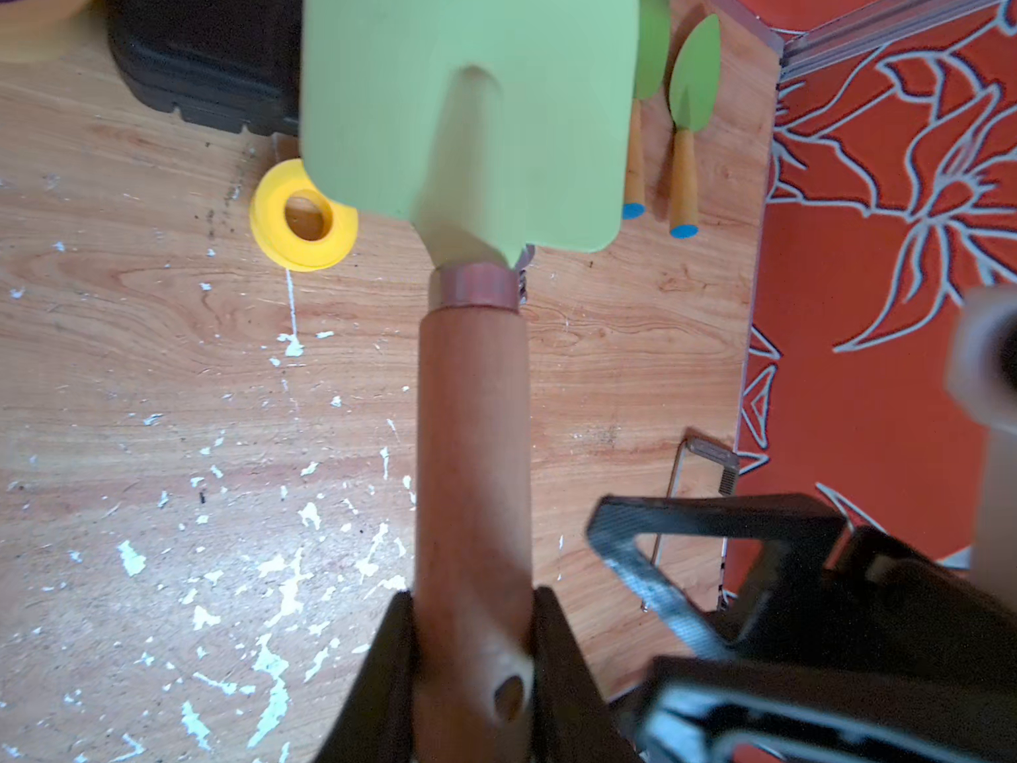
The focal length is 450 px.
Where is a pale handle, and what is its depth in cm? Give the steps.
Position in the image: (473, 548)
Edges: (417, 538), (531, 538)
Size in the image = 531 - 417 = 114 px
Physical size: about 2.1 cm
Depth = focal length * physical size / size in the image = 450 * 2.1 / 114 = 8.3 cm
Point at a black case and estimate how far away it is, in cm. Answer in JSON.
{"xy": [204, 35], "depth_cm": 19.1}
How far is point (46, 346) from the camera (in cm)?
22.3
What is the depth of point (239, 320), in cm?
26.6
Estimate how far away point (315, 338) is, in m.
0.290
